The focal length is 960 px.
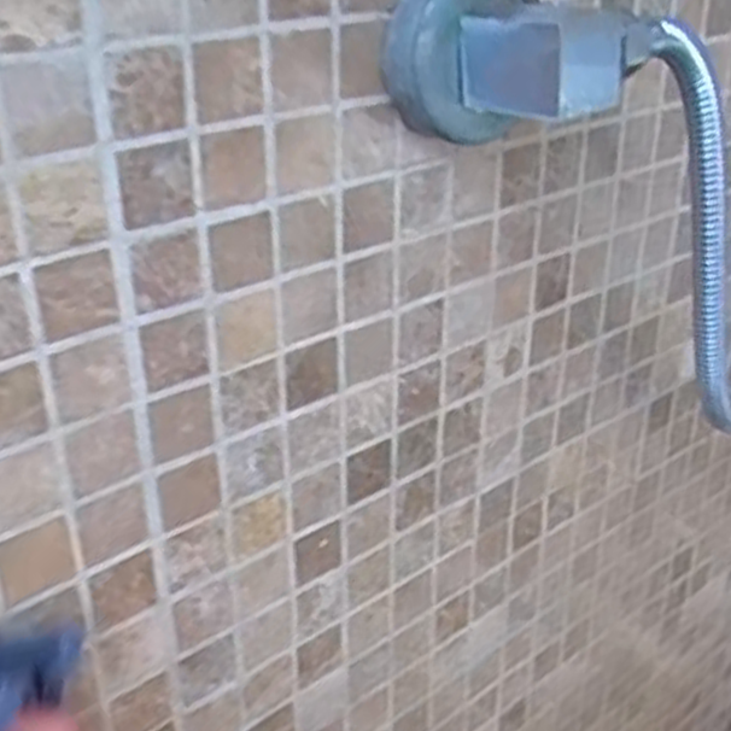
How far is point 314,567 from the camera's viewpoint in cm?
40.4

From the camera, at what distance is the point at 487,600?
506 mm

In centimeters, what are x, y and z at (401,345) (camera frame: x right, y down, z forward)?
(1.4, -0.8, 39.1)

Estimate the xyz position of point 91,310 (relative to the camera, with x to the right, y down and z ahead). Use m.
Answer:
(-0.083, -0.017, 0.292)

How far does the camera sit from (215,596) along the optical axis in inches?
14.55

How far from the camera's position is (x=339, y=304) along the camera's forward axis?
35.9cm

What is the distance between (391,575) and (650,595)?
27.6 centimetres

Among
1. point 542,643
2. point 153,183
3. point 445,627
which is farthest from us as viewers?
point 542,643

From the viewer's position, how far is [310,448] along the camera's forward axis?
1.233 feet

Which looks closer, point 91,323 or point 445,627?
point 91,323

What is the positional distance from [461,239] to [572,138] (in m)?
0.07

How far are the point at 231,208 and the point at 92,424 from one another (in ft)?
0.27

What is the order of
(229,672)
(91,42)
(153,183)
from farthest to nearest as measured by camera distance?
(229,672) → (153,183) → (91,42)

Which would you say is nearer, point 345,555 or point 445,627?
point 345,555

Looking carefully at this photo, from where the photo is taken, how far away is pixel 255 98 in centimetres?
30.3

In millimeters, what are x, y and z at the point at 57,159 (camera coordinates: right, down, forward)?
(-86, -57, 267)

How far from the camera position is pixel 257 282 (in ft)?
1.08

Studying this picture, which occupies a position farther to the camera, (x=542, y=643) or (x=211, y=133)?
(x=542, y=643)

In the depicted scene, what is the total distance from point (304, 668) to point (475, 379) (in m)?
0.15

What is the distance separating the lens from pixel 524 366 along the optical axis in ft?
1.48

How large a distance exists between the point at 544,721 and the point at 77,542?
38.9 centimetres

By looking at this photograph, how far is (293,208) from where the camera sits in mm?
329

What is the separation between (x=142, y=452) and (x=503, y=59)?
175 mm
